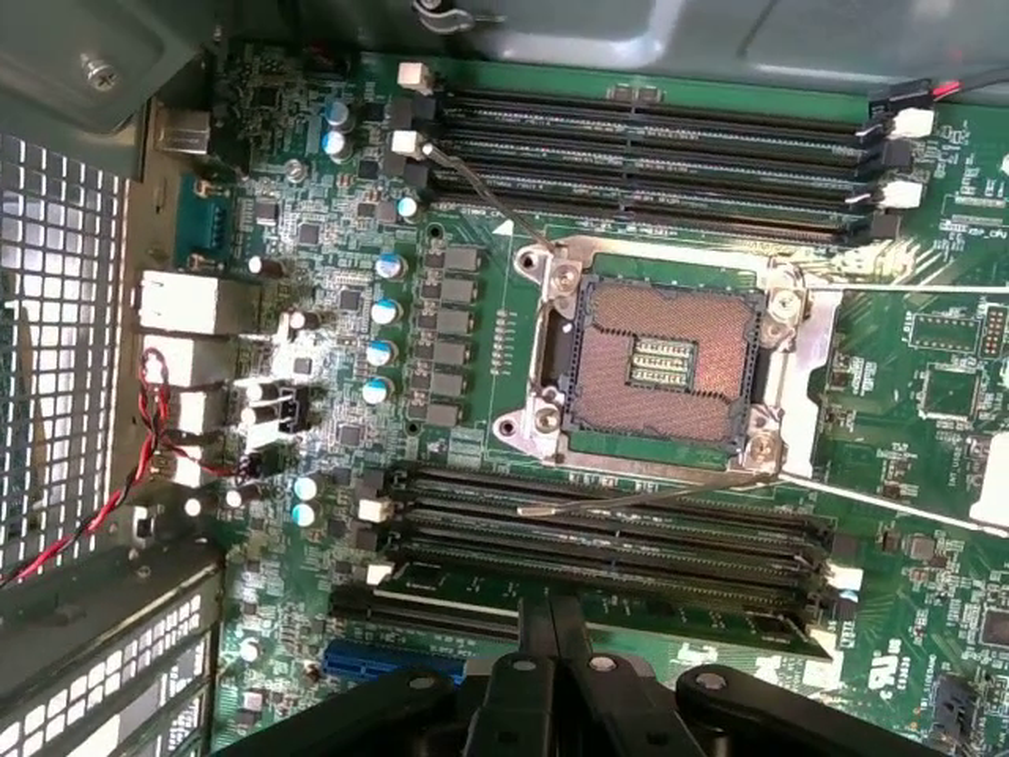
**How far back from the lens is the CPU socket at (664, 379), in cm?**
20.2cm

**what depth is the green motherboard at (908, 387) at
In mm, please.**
197mm

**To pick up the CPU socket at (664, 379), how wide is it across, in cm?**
8.5cm

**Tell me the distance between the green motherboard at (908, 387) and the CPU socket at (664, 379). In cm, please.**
7.8cm

